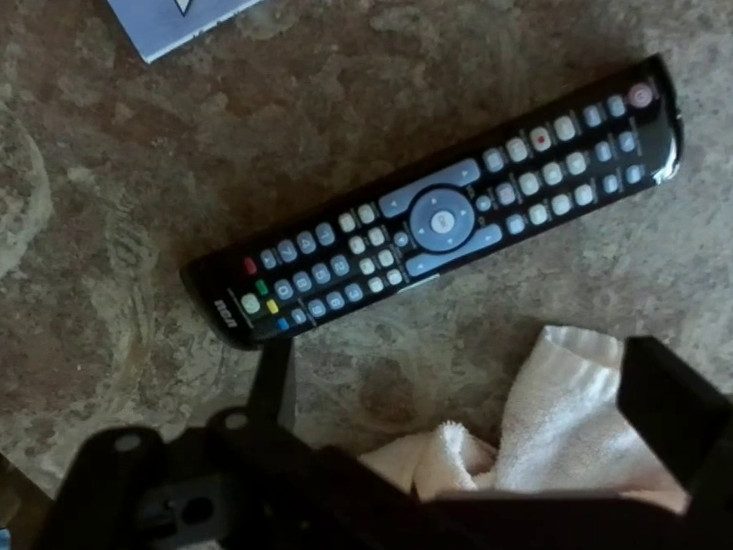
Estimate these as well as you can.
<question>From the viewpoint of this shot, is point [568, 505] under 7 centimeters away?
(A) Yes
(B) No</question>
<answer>(B)</answer>
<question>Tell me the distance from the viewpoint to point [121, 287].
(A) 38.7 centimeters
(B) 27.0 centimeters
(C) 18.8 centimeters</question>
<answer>(B)</answer>
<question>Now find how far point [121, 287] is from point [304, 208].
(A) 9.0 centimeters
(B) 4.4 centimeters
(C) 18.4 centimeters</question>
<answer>(A)</answer>
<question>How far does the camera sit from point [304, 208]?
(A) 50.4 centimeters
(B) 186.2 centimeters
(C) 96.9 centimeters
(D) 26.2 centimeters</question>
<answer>(D)</answer>
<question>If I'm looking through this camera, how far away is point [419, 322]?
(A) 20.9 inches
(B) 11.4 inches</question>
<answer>(B)</answer>
